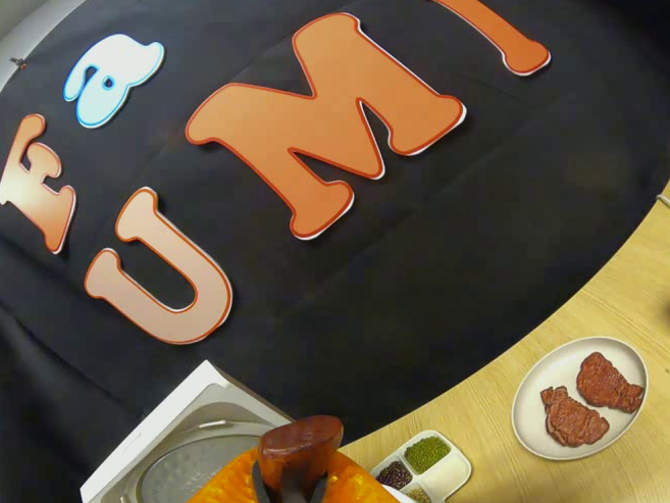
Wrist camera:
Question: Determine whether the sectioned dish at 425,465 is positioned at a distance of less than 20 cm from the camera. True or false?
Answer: false

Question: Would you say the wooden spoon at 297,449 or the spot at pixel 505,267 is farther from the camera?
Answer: spot at pixel 505,267

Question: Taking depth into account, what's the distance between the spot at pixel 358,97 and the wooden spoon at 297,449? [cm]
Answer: 52.9

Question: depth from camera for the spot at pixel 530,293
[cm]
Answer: 56.2

